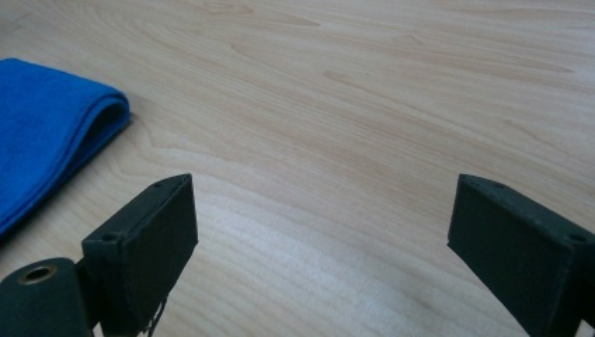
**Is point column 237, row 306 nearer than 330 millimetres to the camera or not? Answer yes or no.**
yes

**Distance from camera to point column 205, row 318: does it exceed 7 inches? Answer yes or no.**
no

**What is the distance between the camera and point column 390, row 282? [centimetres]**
around 13.4 centimetres

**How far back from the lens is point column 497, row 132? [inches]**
around 6.7 inches

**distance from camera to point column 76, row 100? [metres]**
around 0.197 metres

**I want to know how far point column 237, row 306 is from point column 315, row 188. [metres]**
around 0.069 metres

